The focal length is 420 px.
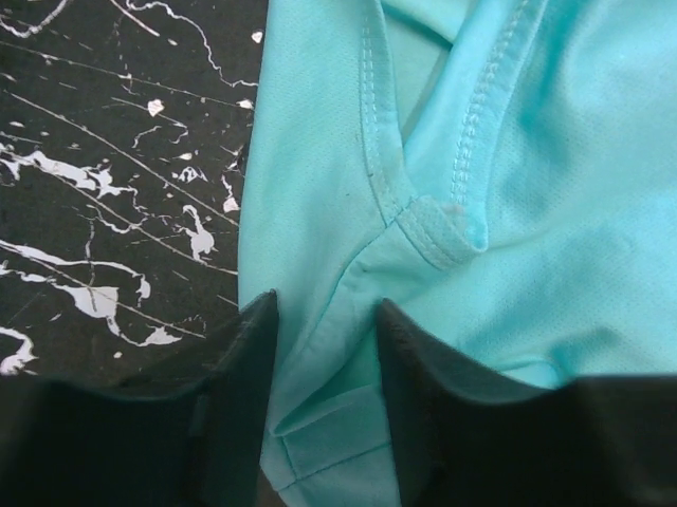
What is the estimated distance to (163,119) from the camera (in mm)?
162

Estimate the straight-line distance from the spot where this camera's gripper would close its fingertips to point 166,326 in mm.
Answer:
65

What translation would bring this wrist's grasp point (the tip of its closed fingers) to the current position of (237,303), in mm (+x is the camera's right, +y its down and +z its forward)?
(-34, 0, 12)

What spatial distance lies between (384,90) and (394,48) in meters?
0.018

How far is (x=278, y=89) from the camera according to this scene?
5.93 inches

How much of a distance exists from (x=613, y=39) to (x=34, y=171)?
21.2 centimetres

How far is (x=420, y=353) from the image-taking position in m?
0.093

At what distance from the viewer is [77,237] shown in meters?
0.163

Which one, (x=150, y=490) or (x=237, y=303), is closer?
(x=150, y=490)

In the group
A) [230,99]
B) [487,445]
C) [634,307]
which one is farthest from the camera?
[230,99]

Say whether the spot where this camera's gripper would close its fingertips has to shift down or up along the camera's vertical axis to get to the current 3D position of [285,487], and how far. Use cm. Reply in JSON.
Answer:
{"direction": "down", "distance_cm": 6.0}

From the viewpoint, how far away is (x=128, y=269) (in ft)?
0.534

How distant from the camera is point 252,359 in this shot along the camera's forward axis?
3.88 inches

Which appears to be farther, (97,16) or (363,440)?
(97,16)

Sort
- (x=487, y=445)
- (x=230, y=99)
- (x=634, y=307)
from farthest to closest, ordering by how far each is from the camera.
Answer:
(x=230, y=99), (x=634, y=307), (x=487, y=445)

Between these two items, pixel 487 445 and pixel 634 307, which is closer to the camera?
pixel 487 445

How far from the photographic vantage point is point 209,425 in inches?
2.56

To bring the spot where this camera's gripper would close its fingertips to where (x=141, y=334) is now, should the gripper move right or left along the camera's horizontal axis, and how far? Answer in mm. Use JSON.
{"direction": "left", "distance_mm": 73}

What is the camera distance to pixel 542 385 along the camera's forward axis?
0.137 metres

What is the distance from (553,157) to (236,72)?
0.393ft

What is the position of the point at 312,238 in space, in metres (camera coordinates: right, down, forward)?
(-0.006, -0.006, 0.147)

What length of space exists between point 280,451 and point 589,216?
0.428ft

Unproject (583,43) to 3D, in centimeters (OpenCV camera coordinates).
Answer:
(7.9, -6.7, 12.8)

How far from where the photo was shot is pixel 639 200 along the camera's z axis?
5.32 inches

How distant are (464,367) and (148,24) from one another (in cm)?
17.0

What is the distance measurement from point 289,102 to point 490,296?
100 millimetres

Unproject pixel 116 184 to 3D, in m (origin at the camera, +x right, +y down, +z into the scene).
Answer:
(-0.084, -0.028, 0.163)
